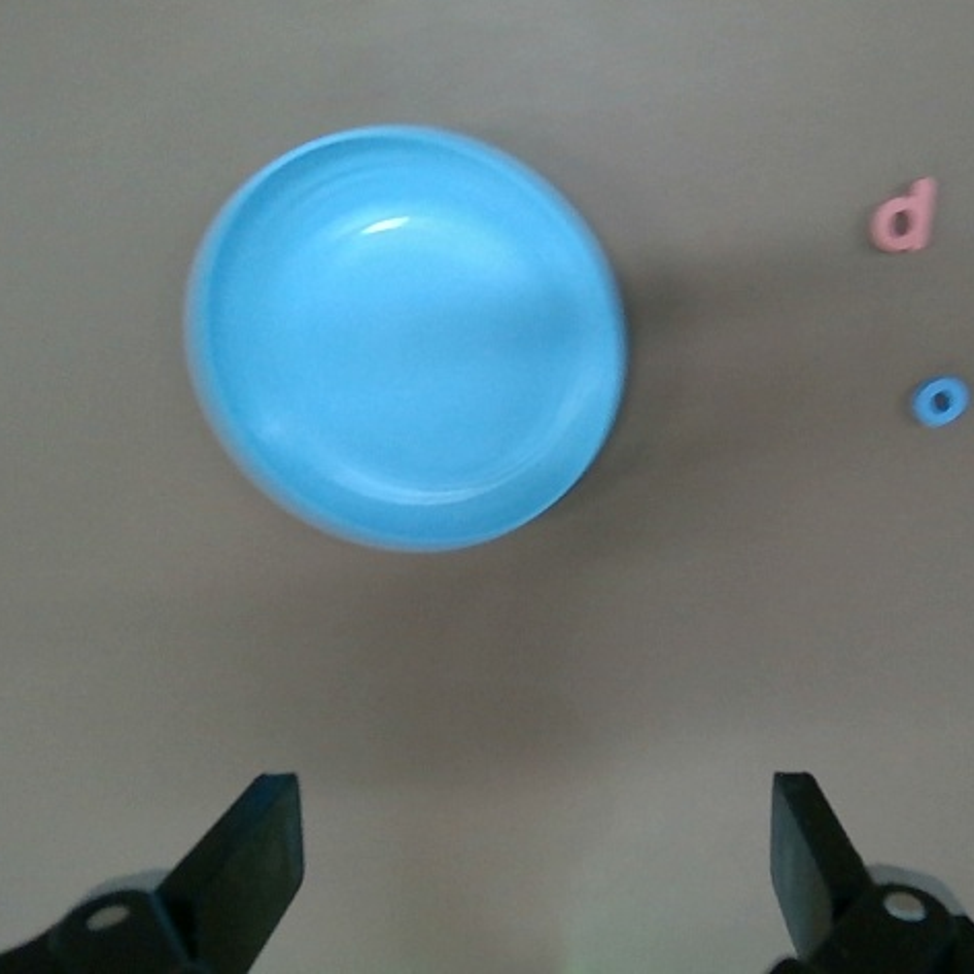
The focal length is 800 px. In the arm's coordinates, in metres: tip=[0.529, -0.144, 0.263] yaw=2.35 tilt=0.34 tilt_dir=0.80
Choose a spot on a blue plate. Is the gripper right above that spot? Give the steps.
Blue plate: pixel (406, 320)
Spot straight below the gripper: (561, 405)
Offset right in the picture ≈ -0.073 m
Offset up in the picture ≈ 0.041 m
Picture right, in the arm's axes = (cos(yaw), sin(yaw)) = (cos(2.35), sin(2.35)) = (-0.703, 0.711)
Picture up, in the arm's axes = (-sin(yaw), cos(yaw)) = (-0.711, -0.703)
Move = offset right × picture right + offset up × picture up = -0.073 × (-0.703, 0.711) + 0.041 × (-0.711, -0.703) = (0.022, -0.081) m
Goal = tip + move = (0.529, -0.144) + (0.022, -0.081) = (0.551, -0.225) m
Length of the move = √(0.022² + (-0.081)²) = 0.084 m
Lined up (within 0.02 m)? 0.084 ≥ 0.02, so no
